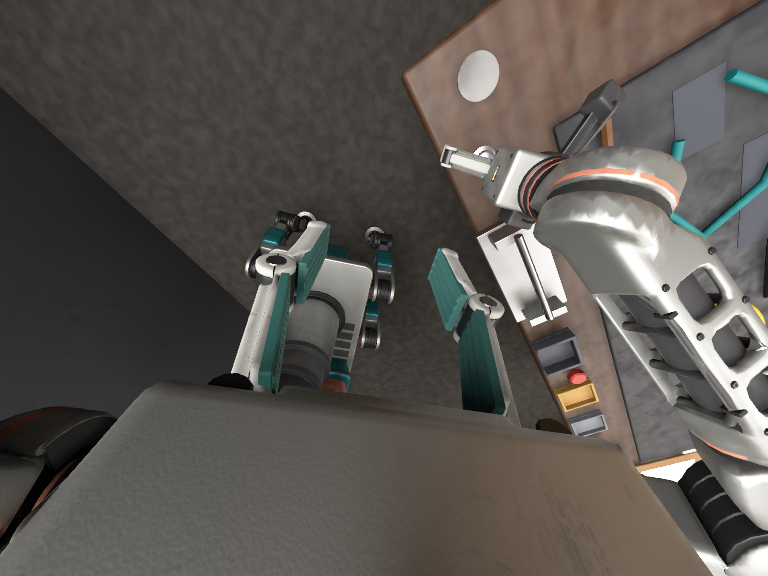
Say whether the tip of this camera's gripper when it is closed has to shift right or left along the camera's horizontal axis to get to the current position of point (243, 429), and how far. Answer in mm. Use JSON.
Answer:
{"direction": "left", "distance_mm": 21}

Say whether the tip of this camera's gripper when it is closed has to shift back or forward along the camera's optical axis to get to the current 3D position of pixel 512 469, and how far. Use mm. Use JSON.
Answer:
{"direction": "back", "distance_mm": 123}

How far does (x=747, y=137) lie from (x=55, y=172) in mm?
1960

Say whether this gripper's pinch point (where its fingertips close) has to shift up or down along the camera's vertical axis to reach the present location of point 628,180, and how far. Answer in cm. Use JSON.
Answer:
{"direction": "up", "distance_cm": 5.7}

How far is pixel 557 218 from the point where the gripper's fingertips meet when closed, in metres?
0.141

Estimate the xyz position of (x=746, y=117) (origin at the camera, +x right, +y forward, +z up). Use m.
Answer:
(0.597, 0.451, 0.281)

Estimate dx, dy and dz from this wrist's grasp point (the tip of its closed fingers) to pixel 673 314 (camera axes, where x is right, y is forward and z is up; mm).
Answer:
(206, 22, -34)

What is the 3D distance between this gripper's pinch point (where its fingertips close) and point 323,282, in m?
0.671

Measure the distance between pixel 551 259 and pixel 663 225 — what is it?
1.395 ft

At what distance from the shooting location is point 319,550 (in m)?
0.034

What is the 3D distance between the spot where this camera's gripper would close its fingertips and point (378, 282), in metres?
0.746

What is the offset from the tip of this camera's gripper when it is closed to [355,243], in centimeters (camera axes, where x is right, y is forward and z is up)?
(-13.9, 117.6, 20.3)

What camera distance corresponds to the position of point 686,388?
23.6cm

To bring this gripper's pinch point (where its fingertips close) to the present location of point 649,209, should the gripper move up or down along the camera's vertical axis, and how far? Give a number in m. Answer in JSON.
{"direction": "up", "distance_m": 0.036}

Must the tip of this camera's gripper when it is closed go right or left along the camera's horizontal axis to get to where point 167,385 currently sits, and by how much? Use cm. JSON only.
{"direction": "left", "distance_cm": 3.6}

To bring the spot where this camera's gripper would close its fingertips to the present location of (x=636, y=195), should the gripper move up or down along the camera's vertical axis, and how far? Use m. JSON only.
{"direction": "up", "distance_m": 0.047}

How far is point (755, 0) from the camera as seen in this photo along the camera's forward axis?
0.387 meters

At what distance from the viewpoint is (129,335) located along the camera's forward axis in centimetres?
100.1

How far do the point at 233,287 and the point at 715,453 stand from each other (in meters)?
1.664

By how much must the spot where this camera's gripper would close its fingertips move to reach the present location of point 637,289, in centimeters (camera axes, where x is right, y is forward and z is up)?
(18.7, 2.9, -1.7)
